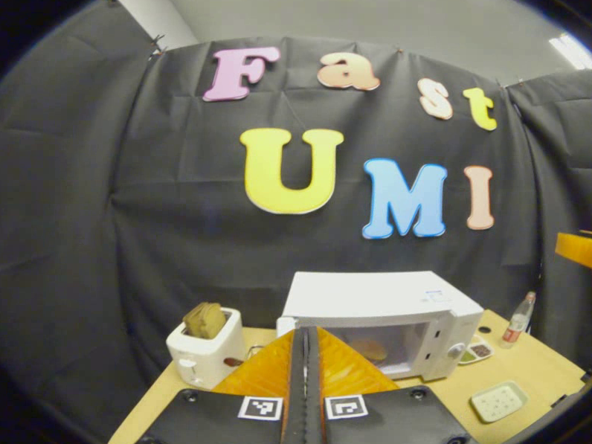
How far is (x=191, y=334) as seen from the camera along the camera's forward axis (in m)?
0.462

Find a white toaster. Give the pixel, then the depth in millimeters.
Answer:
[207,354], 391 millimeters

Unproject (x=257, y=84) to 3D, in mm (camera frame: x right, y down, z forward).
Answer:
(-153, -602, 768)

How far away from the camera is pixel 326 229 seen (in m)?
0.795

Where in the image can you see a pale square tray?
(498, 401)

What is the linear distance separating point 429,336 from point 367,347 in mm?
187

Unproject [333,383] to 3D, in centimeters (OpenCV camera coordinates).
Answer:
(1.5, 7.6, 7.7)

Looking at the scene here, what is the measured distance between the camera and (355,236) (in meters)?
0.806

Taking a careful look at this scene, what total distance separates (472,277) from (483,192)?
1.394 feet

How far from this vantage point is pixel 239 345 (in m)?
0.547

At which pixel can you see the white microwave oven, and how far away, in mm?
[383,322], 396 mm

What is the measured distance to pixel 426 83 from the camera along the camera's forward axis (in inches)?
31.78

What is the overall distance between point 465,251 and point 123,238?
133.2 centimetres

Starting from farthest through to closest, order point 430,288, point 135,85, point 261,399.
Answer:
point 135,85, point 430,288, point 261,399

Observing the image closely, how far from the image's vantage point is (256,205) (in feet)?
2.502

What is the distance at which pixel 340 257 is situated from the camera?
804mm

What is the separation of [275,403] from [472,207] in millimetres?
1065

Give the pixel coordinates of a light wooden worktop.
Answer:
(535, 374)

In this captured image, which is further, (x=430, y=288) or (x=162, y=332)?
(x=162, y=332)

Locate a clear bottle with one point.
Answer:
(518, 319)

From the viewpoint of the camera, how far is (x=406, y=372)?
43.5 centimetres

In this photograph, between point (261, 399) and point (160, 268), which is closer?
point (261, 399)
